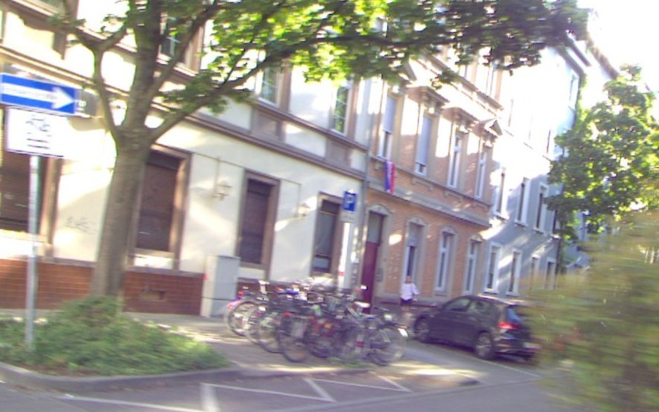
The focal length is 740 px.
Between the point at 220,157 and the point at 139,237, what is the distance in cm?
273

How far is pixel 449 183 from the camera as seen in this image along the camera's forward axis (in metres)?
27.4

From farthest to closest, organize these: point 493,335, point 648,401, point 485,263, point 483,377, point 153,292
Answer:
point 485,263 → point 493,335 → point 153,292 → point 483,377 → point 648,401

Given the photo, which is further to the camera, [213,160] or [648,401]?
[213,160]

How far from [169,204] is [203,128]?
5.90 feet

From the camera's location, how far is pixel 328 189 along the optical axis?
68.3 ft

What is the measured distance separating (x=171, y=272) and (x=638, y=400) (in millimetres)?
13096

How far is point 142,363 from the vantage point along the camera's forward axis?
325 inches

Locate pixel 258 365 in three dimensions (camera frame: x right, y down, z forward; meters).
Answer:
(-1.03, 2.23, 10.63)

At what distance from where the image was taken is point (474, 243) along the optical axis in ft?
97.0

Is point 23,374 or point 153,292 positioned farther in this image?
point 153,292

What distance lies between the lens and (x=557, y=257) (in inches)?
1493

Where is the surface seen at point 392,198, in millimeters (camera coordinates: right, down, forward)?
(2012, -228, 23539)

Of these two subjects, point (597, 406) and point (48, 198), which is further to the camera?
point (48, 198)

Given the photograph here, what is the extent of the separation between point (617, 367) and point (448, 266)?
77.6 feet

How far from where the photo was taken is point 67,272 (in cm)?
1400

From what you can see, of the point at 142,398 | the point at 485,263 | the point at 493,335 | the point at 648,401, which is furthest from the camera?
the point at 485,263

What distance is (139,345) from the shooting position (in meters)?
8.99

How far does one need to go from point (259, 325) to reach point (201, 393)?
143 inches

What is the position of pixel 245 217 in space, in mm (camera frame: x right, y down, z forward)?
(-2013, 302, 18279)

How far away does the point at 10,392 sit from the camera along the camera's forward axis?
7.10m

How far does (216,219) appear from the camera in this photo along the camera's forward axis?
17.3m

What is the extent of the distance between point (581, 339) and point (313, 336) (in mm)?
7292
